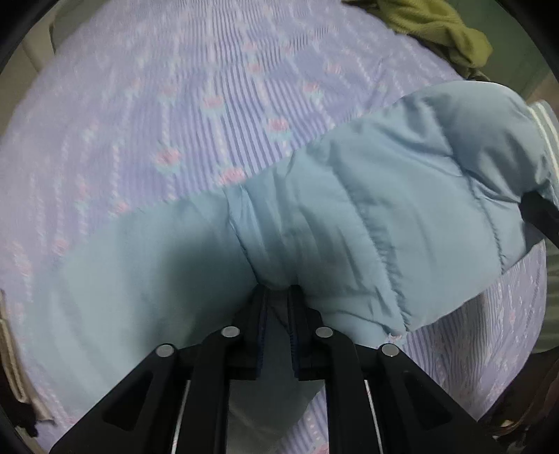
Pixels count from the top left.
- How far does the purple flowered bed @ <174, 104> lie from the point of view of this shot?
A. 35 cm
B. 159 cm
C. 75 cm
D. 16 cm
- D
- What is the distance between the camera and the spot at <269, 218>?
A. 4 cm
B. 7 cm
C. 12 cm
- C
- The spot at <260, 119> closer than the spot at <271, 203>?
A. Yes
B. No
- B
